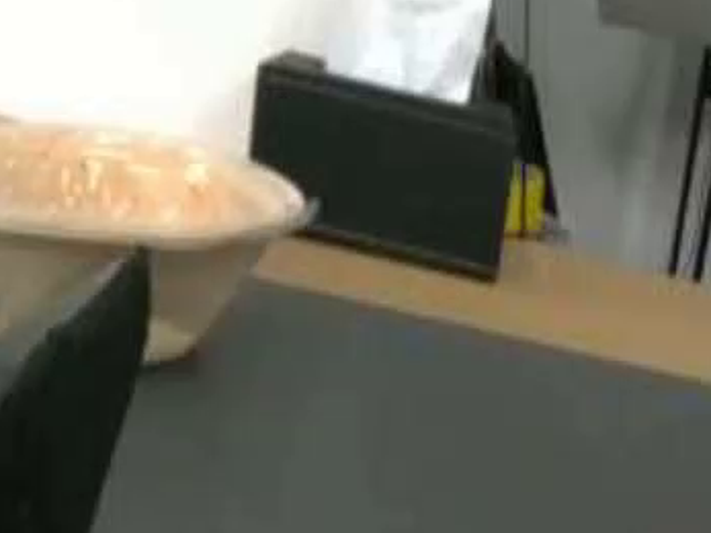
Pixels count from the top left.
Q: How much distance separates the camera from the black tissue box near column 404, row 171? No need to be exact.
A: 74 centimeters
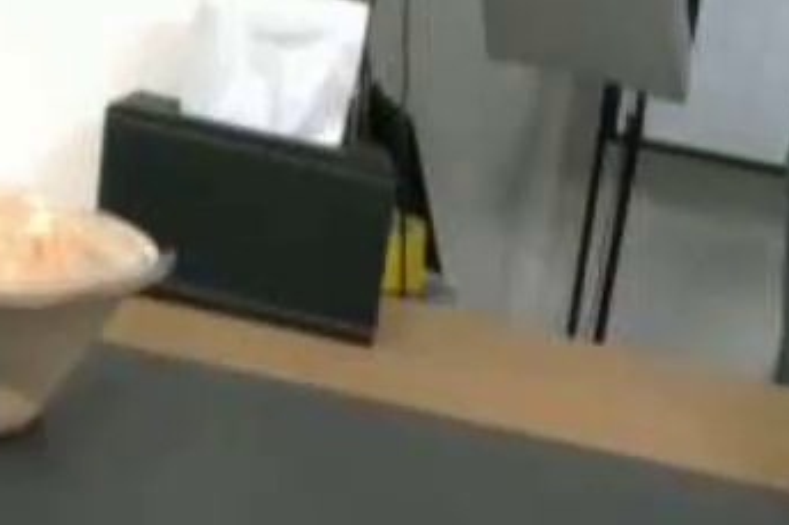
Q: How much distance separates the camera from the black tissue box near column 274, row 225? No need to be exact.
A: 74 centimeters
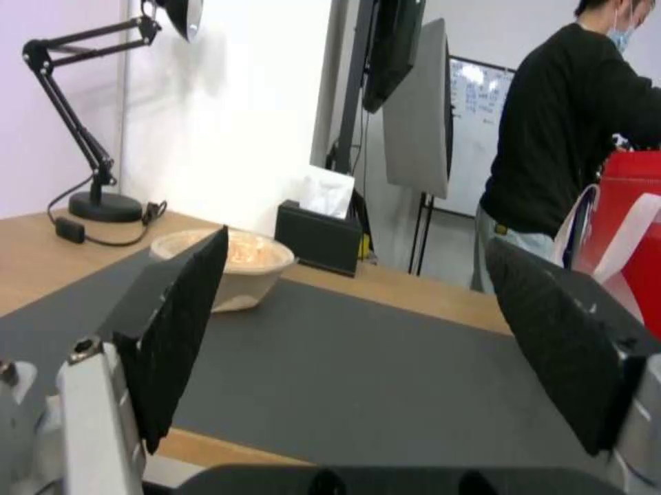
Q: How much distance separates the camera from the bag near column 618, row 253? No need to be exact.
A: 39 centimeters
